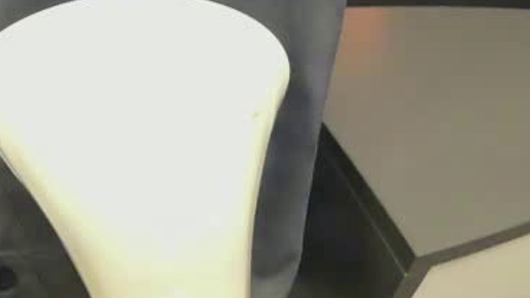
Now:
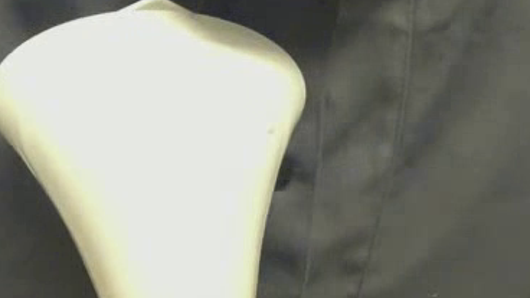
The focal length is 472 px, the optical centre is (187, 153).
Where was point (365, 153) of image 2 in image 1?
out of view
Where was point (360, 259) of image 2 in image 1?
out of view
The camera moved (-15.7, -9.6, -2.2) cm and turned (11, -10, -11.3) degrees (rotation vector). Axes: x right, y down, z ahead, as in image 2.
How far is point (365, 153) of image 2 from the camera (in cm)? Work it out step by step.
Same point in image 1: out of view, so can't triangulate
Depth by eye ≈ 18.5 cm
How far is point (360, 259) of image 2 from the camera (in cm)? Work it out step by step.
Same point in image 1: out of view, so can't triangulate
Depth by eye ≈ 20.6 cm
